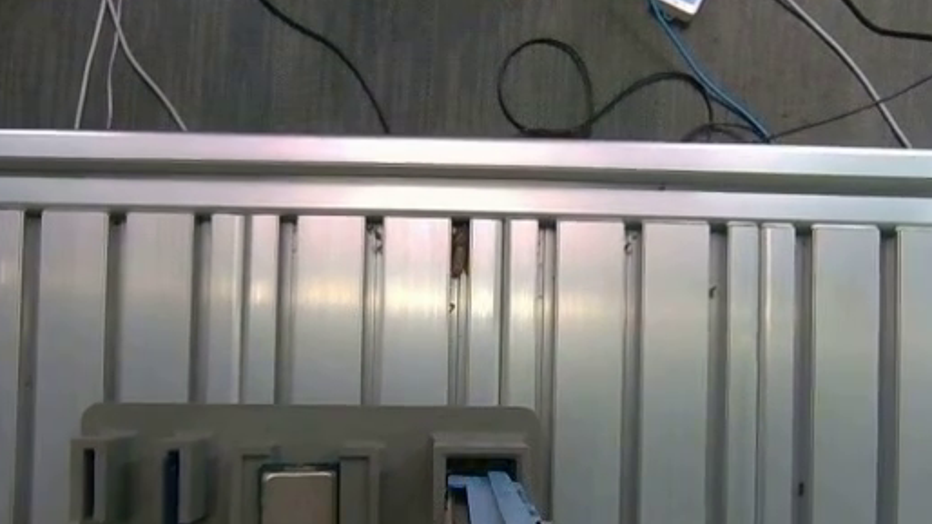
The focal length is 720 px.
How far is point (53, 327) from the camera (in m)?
0.33
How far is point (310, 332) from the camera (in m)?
0.33
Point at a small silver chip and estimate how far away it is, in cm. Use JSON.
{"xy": [300, 497], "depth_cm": 31.1}
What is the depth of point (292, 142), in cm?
33.2
